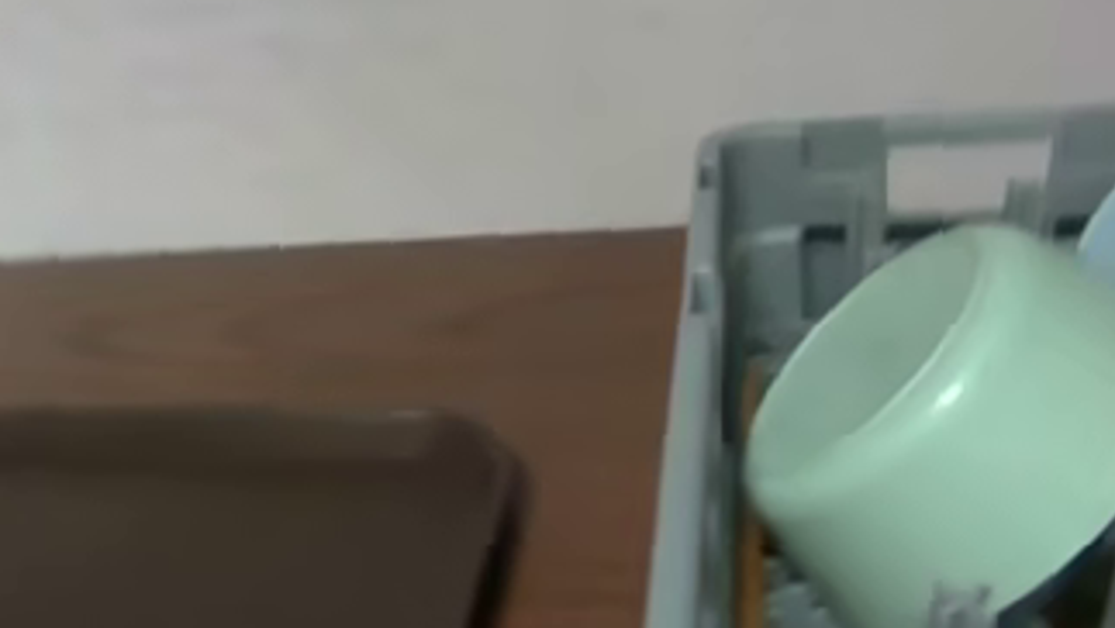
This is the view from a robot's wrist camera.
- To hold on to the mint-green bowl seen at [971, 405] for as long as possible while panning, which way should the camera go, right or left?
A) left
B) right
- B) right
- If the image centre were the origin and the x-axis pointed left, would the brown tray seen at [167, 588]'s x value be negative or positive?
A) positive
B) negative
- A) positive
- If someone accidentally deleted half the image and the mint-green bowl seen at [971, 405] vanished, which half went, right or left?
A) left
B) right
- B) right
